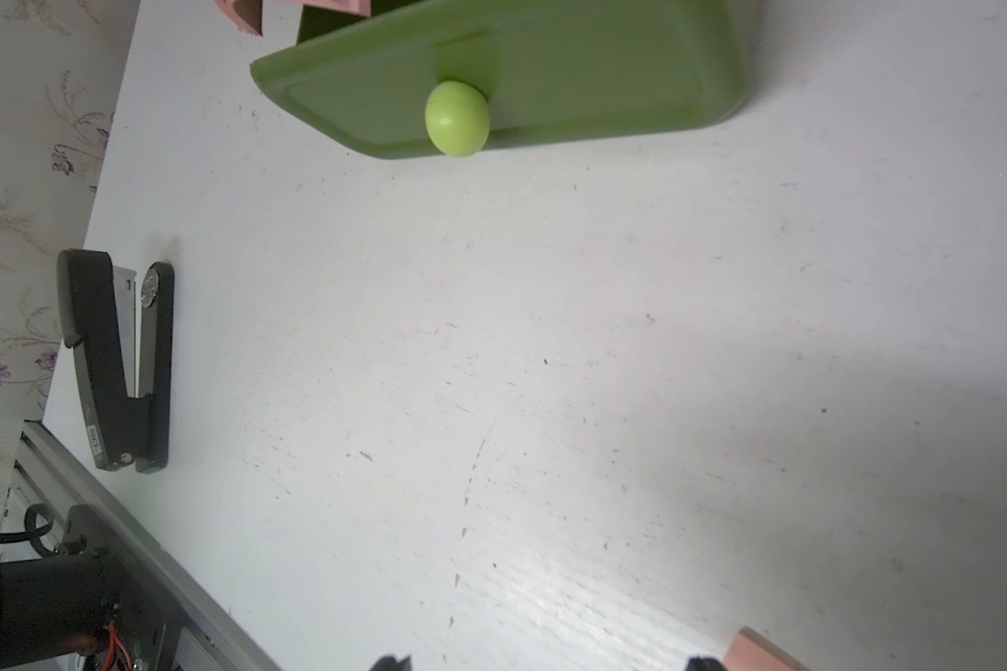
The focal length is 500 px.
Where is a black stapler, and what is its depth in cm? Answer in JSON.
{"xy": [124, 382], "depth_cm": 34.5}
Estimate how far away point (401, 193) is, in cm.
24.8
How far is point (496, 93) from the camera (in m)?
0.180
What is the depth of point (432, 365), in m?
0.225
